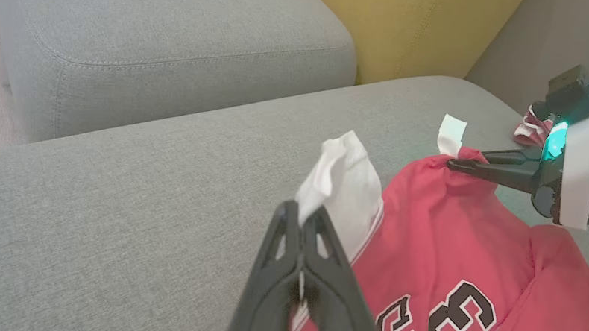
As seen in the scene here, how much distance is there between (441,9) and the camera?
26.03 inches

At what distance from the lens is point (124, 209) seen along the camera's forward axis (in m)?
0.287

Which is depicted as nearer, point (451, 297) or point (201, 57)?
point (451, 297)

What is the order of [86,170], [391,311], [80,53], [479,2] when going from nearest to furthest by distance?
[391,311]
[86,170]
[80,53]
[479,2]

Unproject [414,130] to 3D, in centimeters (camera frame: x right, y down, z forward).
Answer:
(15.8, -4.7, 48.2)

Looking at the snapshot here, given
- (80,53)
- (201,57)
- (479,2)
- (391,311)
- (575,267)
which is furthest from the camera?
(479,2)

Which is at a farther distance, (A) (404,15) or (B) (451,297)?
(A) (404,15)

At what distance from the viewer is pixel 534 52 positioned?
79.9 cm

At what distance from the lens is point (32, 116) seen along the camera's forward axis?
1.620 ft

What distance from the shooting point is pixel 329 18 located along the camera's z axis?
2.404 ft

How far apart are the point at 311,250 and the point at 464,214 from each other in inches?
12.89

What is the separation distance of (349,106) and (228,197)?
0.241 metres

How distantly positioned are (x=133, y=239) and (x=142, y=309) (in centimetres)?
5.5

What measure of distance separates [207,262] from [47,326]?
4.16 inches

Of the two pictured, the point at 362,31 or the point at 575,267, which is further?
the point at 362,31

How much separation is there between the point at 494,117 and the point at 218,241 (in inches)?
20.20

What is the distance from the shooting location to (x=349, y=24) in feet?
2.586

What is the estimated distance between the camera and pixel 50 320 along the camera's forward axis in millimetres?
220

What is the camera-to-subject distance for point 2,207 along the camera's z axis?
0.875 feet

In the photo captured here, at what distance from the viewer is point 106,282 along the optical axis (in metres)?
0.244

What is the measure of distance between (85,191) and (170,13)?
35.3 cm

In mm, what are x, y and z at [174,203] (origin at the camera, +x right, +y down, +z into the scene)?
(-100, 31, 302)

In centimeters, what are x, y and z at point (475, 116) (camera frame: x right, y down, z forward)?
(28.5, -7.7, 57.1)
